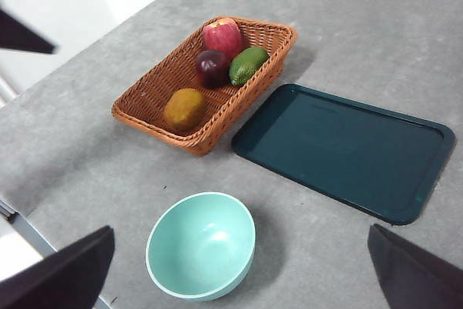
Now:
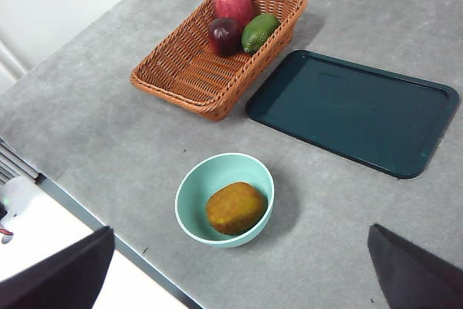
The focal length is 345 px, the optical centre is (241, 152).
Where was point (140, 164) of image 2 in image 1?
[117, 200]
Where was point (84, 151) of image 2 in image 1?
[59, 185]
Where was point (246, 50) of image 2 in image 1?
[234, 83]
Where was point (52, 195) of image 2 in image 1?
[22, 233]
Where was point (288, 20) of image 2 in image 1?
[277, 53]
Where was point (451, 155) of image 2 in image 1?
[449, 200]
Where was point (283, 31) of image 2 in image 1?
[272, 64]
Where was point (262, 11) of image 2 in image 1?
[252, 44]
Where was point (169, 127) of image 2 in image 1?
[150, 161]
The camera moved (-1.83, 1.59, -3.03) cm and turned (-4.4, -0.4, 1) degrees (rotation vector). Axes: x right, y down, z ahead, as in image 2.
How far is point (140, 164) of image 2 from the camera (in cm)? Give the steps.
Same point in image 1: (117, 200)
Lens distortion: small
Corrected for the turn = (117, 200) rotated by (4.4, 0.4, -1) degrees = (121, 175)
Shift in x = 121 - 140 = -19 px
Pixels from centre = 121 - 241 = -120 px
Depth = (focal length * move right - pixels from centre * move ahead) / shift = (345 * (-1.83) - (-120) * (-3.03)) / (-19) = (-631.35 - 363.6) / (-19) = -994.95 / (-19) = 52.4 cm
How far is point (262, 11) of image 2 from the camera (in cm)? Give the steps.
Same point in image 1: (252, 44)
Lens distortion: small
Corrected for the turn = (252, 44) rotated by (4.4, 0.4, -1) degrees = (253, 14)
Shift in x = 253 - 262 = -9 px, too small to triangulate
Estimated depth: about 64.5 cm
